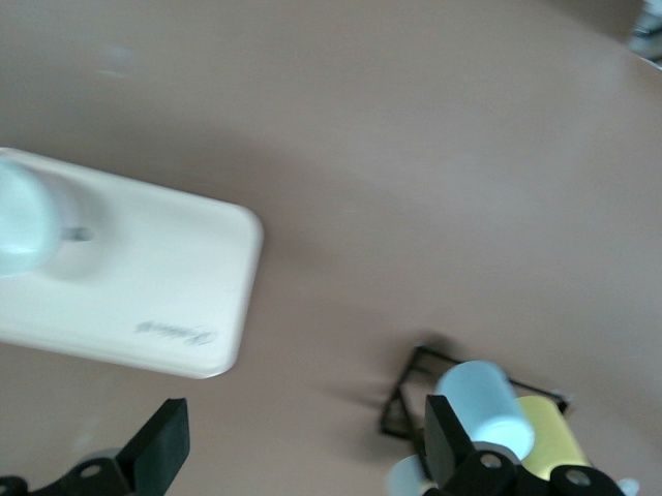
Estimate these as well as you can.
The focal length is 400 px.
Input: Find the distance between the white cup at (23, 219) and the spot at pixel (344, 247). Give it in centimetres. Round it. Spell it out.
Output: Thirty-five centimetres
Input: The white cup at (23, 219) — depth (centimetres)? Round it. Spell it out.
Output: Forty-three centimetres
Input: how far away is the spot at pixel (72, 203) from the camera in this shot
Give it in centimetres. Round it. Spell it out.
Output: Forty-four centimetres
